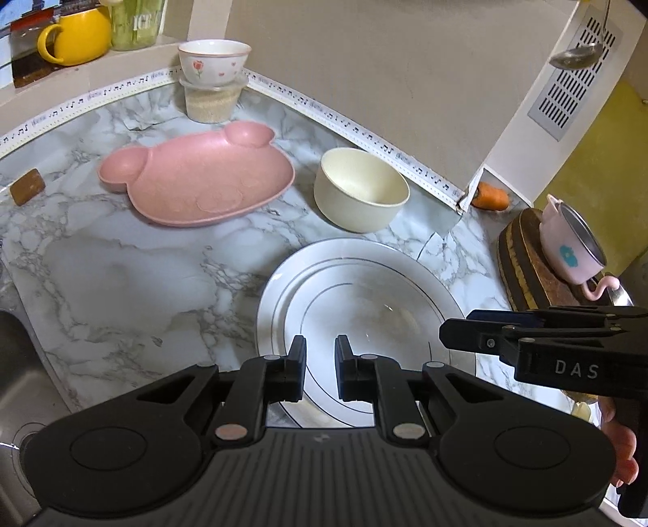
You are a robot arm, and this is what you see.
Taking depth into account, what's the distance between the spot at pixel (322, 322) and the spot at pixel (203, 97)? Report lengths in cm. Return JSON.
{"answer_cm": 37.8}
ok so the spot at pixel (223, 476) and the spot at pixel (344, 80), which one is further away from the camera in this shot
Return JSON.
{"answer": "spot at pixel (344, 80)"}
The spot at pixel (322, 322) — depth? Report lengths in cm. Return JSON.
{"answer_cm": 26.4}
How far off is the spot at pixel (203, 97) from whoever took this picture? Report lengths in cm. Return JSON.
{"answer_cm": 38.7}
